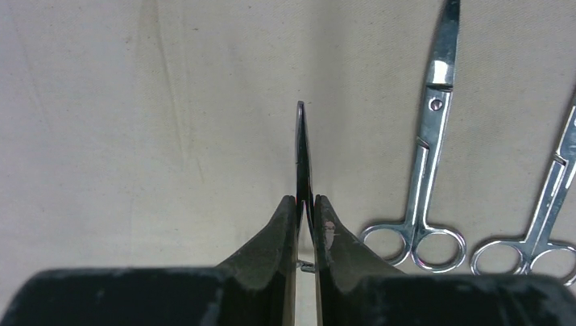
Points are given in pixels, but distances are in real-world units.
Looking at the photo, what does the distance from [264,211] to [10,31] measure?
0.141m

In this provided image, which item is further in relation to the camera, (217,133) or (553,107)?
(217,133)

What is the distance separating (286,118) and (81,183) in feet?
0.401

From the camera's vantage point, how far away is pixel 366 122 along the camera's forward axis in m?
0.148

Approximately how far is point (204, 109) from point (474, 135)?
11.9cm

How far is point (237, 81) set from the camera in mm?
151

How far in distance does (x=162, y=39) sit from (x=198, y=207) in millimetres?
85

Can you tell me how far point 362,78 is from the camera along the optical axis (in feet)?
0.459

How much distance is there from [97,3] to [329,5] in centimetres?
9.7

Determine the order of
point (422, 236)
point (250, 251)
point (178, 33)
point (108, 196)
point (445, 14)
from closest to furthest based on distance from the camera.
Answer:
1. point (250, 251)
2. point (445, 14)
3. point (178, 33)
4. point (422, 236)
5. point (108, 196)

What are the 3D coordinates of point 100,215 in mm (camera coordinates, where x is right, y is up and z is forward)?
(-106, -30, 204)

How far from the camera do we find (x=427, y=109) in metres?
0.139

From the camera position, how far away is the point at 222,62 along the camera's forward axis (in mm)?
148

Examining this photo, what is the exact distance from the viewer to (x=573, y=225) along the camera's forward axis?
0.492ft

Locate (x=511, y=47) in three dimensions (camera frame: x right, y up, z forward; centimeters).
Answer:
(8.3, 4.3, 12.3)

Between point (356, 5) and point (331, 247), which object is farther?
point (356, 5)

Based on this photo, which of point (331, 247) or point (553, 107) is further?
point (553, 107)

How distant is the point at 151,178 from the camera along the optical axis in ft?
0.605

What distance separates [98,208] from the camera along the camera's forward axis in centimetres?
20.1

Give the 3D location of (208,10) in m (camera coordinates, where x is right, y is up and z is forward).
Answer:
(-0.032, 0.060, 0.140)

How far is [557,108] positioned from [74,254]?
26.7cm

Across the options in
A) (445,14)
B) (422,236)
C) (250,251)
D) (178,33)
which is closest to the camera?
(250,251)

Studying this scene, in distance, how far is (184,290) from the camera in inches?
1.35
